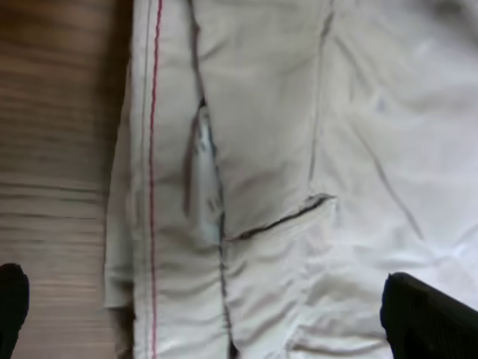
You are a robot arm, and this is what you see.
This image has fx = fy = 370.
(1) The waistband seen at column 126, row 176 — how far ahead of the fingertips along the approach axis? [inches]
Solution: 2.8
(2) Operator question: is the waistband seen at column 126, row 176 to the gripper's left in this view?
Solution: yes
